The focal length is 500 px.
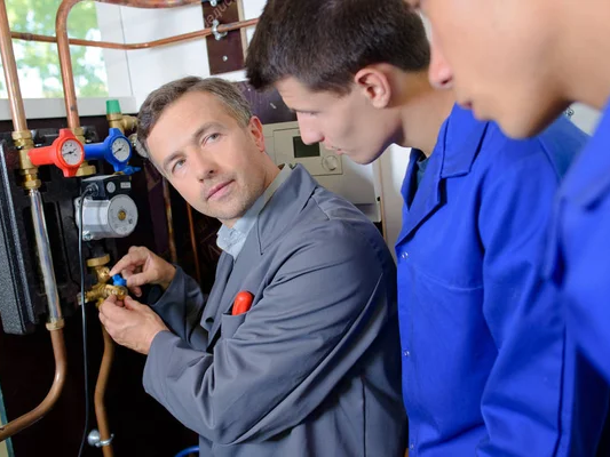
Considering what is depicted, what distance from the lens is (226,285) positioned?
1.12 meters

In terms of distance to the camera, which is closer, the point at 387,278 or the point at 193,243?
the point at 387,278

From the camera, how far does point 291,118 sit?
135 cm

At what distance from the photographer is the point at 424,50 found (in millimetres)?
728

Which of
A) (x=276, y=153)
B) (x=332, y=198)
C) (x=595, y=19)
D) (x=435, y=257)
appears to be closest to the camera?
(x=595, y=19)

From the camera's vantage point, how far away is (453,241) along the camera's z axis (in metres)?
0.64

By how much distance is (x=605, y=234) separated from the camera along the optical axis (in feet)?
0.83

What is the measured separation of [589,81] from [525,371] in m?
0.36

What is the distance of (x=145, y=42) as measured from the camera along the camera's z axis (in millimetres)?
1493

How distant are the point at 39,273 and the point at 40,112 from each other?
0.37m

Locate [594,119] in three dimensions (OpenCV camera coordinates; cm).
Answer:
(65, -25, 112)

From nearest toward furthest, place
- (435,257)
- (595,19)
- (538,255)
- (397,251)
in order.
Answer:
1. (595,19)
2. (538,255)
3. (435,257)
4. (397,251)

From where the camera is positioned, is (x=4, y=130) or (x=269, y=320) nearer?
(x=269, y=320)

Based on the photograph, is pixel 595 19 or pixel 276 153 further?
pixel 276 153

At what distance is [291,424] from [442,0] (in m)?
0.71

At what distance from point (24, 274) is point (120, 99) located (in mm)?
628

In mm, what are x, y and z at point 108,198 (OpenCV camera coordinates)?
(-409, -63, 1051)

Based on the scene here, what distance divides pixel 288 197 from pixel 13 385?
0.69 metres

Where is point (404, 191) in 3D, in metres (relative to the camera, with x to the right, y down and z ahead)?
(0.17, -0.06, 0.85)

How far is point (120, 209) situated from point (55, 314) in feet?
0.82

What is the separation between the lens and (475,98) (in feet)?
1.32

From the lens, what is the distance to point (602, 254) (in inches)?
10.0

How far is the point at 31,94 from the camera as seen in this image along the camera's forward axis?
1.96 m
